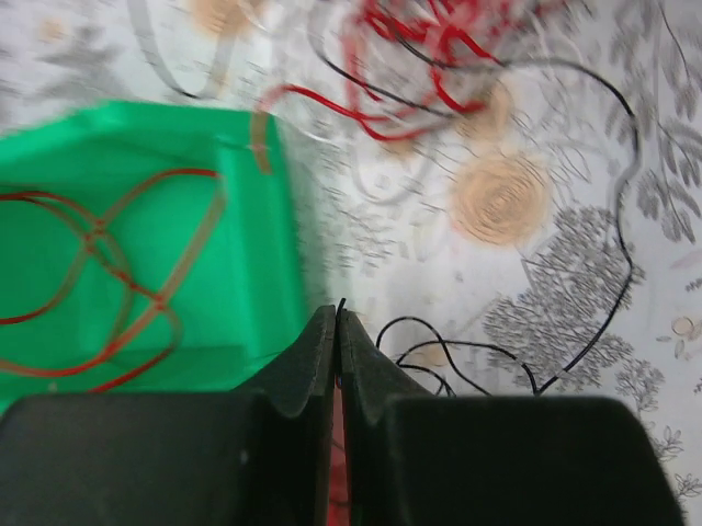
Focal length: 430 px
### need distance the point at (428, 65) to the point at (614, 110)
[A] 3 inches
[B] 30 inches
[C] 14 inches
[D] 7 inches
A

### how far away is the point at (396, 129) from the camera in this shot
[A] 12 inches
[B] 19 inches
[C] 30 inches
[D] 8 inches
D

### At what distance from the camera does the point at (434, 500) appear? In inches, please.
1 inch

### Give an estimate of the distance between the point at (396, 129) and the point at (169, 224).
[A] 8 inches
[B] 12 inches
[C] 5 inches
C

### How far off is the point at (523, 47) from whoever took this picture?
[A] 3 inches
[B] 7 inches
B

### dist the point at (523, 47) to the point at (82, 284)?
[A] 17 inches
[B] 28 inches
[C] 10 inches
[D] 6 inches
C

